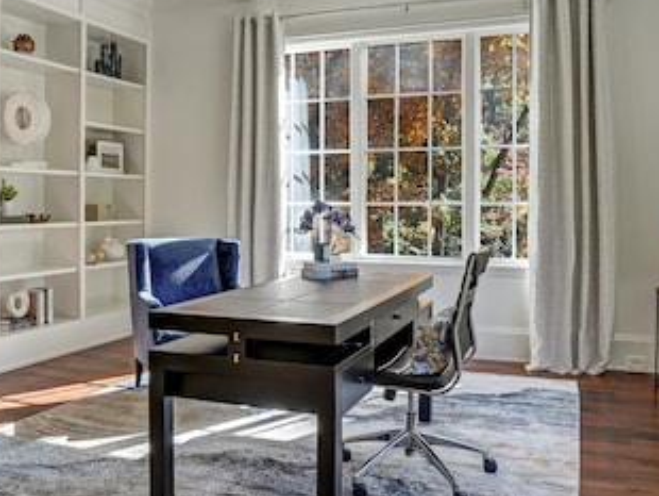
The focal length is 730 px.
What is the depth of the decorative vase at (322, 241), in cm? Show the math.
Opposite edges: (321, 213), (322, 263)
Physical span ≈ 25.3 cm
Apparent span = √((322 - 321)² + (263 - 213)²) = 50 px
Distance from the camera = focal length × physical span / apparent span = 730 × 25.3 / 50 = 369.4 cm
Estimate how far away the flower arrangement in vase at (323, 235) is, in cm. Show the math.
Opposite edges: (321, 200), (321, 261)
Physical span ≈ 31.0 cm
Apparent span = 261 - 200 = 61 px
Distance from the camera = focal length × physical span / apparent span = 730 × 31.0 / 61 = 371.0 cm
